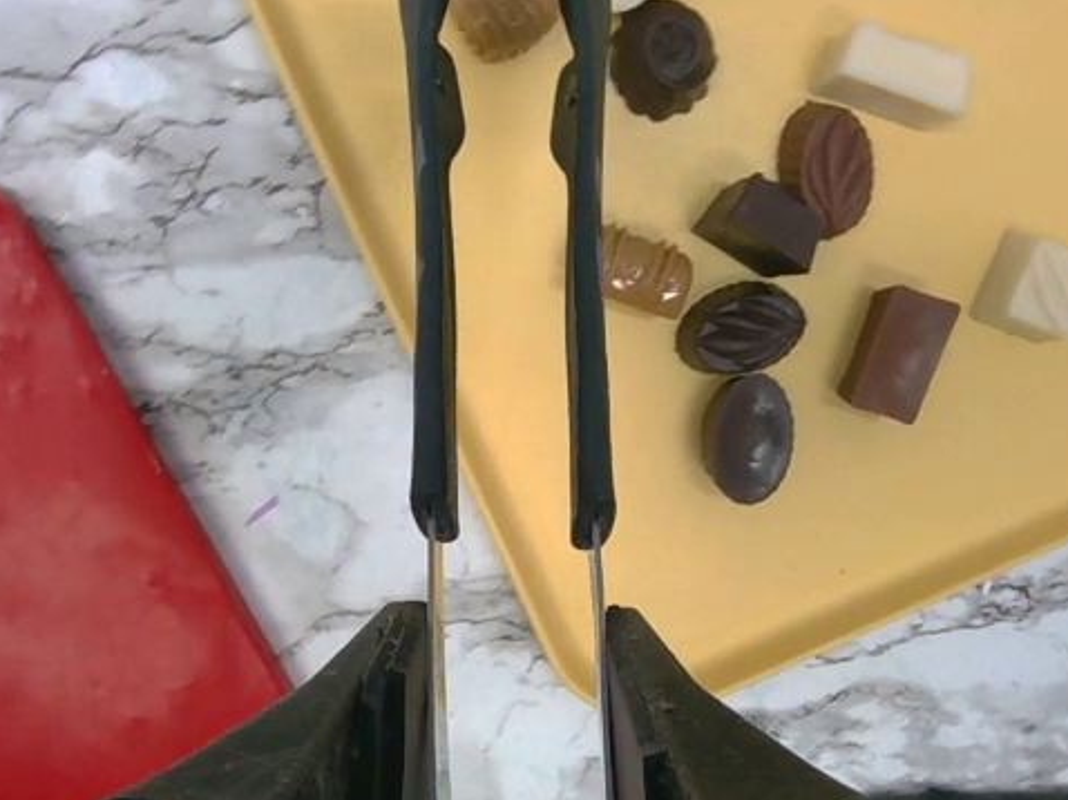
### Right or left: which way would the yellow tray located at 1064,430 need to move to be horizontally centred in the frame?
left

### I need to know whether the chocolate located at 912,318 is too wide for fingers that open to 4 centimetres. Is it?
Nope

